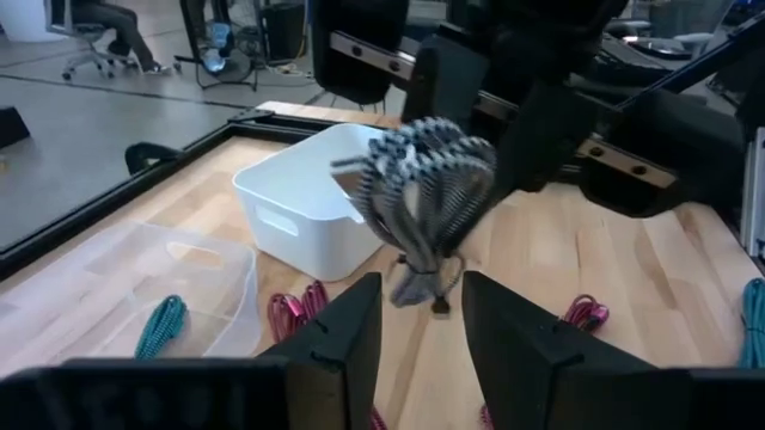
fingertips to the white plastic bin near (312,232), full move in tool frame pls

It's 7.6 centimeters to the left, 7.3 centimeters down and 22.1 centimeters forward.

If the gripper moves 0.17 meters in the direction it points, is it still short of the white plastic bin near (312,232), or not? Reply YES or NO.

YES

